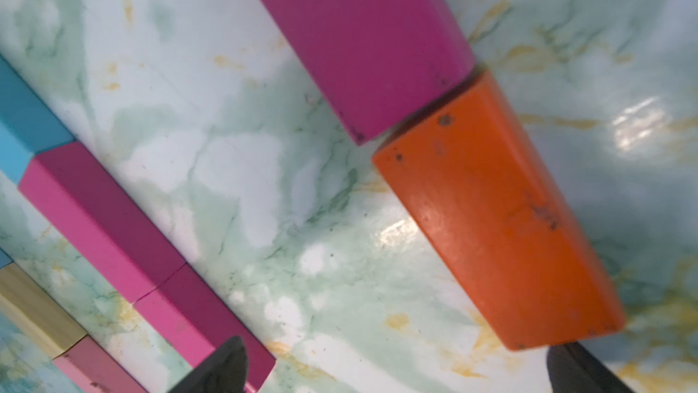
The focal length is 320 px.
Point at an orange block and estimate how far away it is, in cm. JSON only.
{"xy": [495, 210], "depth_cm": 6.5}
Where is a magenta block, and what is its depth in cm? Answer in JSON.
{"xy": [336, 7], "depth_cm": 5.9}
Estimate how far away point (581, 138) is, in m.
0.069
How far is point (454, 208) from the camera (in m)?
0.068
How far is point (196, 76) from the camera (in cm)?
9.3
